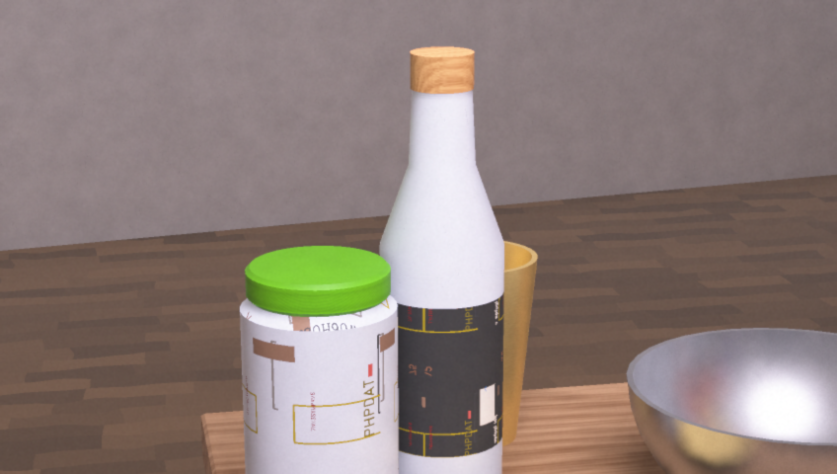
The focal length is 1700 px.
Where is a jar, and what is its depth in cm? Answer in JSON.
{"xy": [320, 362], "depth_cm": 75.7}
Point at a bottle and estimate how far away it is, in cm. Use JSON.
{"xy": [446, 280], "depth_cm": 79.3}
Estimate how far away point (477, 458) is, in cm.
82.3
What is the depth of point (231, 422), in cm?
96.9
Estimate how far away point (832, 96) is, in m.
4.338
